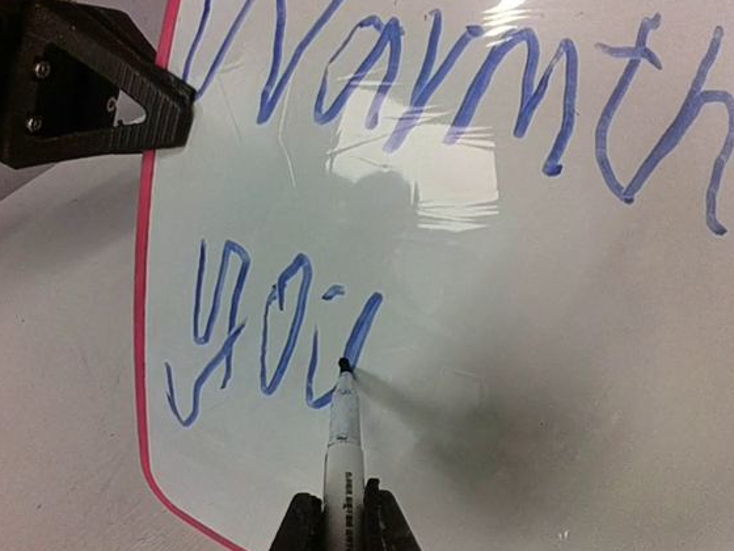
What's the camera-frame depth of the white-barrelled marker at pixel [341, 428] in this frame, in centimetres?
About 11.4 centimetres.
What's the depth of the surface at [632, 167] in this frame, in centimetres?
About 9.7 centimetres.
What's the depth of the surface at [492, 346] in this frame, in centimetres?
About 12.2 centimetres.
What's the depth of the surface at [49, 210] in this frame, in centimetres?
About 39.8 centimetres.
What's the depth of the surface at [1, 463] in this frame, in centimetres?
About 22.4 centimetres.
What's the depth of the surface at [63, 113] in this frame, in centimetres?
About 14.0 centimetres.
